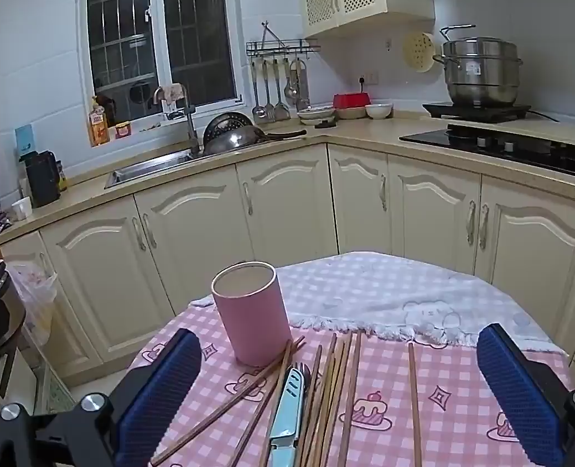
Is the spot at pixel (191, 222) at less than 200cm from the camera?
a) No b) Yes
b) Yes
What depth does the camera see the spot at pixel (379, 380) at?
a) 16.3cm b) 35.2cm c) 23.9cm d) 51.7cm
b) 35.2cm
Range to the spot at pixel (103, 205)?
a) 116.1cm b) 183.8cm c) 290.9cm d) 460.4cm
a) 116.1cm
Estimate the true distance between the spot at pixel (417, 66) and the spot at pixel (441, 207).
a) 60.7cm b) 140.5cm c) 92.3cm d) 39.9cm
c) 92.3cm
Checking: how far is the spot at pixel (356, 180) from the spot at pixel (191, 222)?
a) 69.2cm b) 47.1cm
a) 69.2cm
